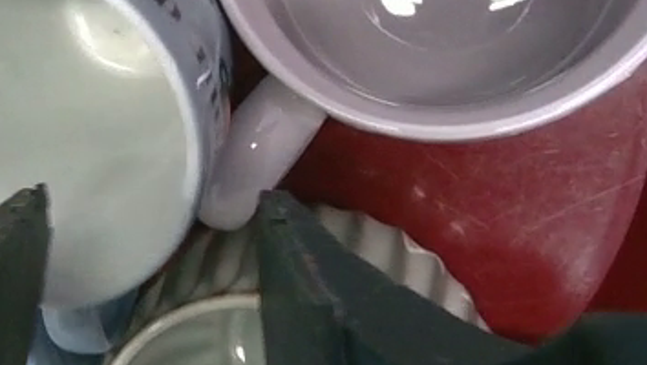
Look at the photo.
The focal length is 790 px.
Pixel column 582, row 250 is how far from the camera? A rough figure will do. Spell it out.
Twenty-four centimetres.
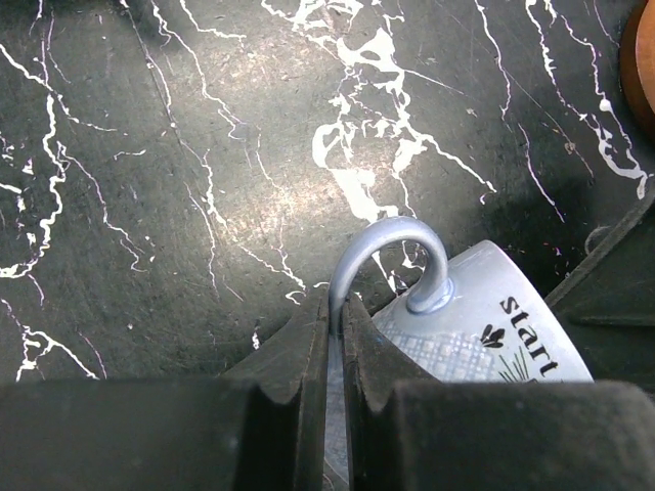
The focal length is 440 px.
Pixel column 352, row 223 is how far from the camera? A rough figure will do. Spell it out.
Twenty centimetres.
